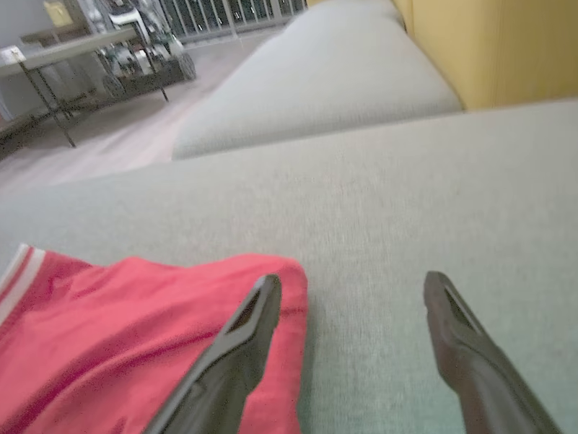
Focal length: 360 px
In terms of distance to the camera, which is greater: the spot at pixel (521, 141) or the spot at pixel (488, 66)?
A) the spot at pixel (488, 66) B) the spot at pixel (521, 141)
A)
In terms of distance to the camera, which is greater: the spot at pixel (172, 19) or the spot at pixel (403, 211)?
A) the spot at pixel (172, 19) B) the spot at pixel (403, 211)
A)
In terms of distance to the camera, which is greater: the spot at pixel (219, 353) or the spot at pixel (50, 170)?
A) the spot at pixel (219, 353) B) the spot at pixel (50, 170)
B)
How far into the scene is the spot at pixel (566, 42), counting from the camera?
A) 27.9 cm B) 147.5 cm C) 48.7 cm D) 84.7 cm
C)
